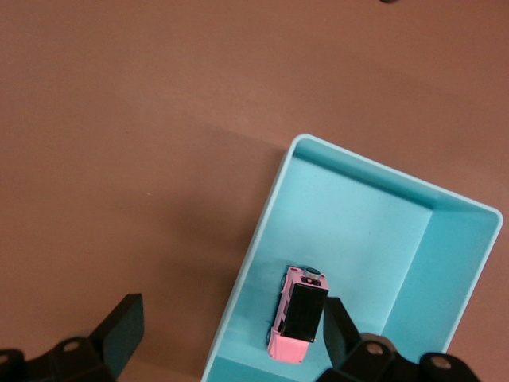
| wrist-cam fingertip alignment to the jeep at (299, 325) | Right by 0.064 metres, then down by 0.122 metres |
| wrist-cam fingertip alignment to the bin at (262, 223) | Right by 0.018 metres, then up by 0.011 metres |
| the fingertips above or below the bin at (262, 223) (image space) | Below |
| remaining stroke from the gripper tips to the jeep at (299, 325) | 0.190 metres |
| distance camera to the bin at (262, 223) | 0.310 metres |
